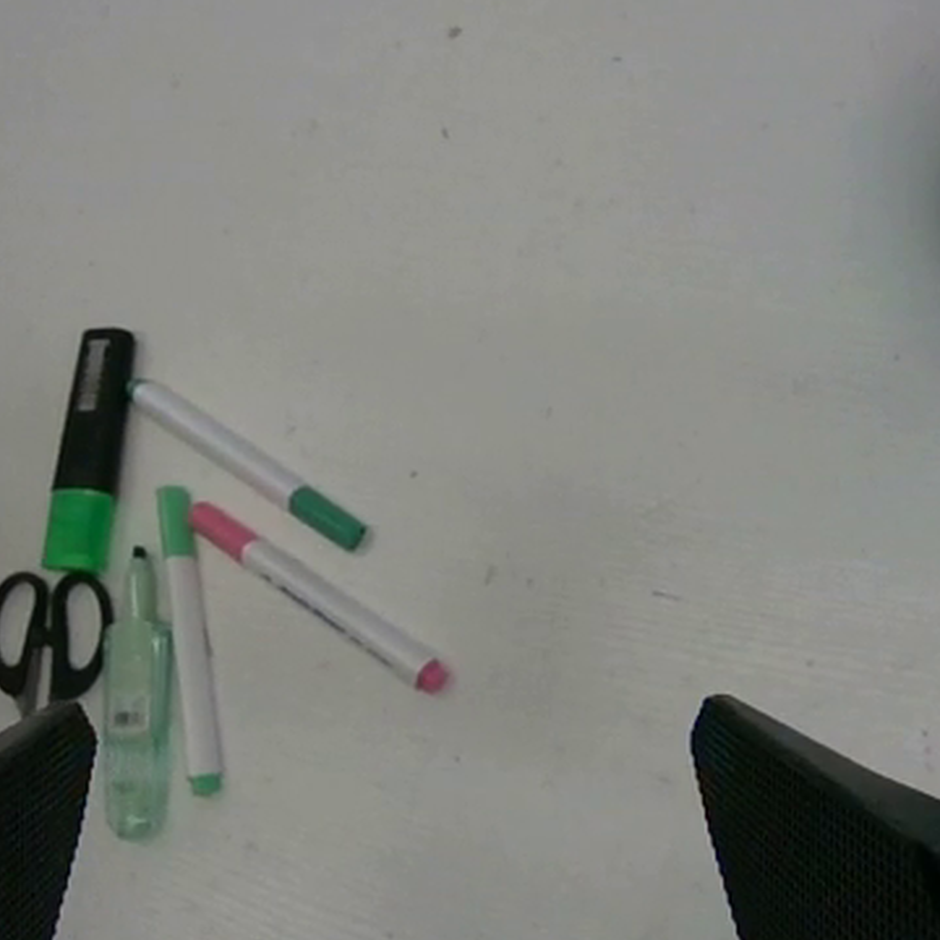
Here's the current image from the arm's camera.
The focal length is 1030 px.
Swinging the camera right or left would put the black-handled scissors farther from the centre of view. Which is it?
right
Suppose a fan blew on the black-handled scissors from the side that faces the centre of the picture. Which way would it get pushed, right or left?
left
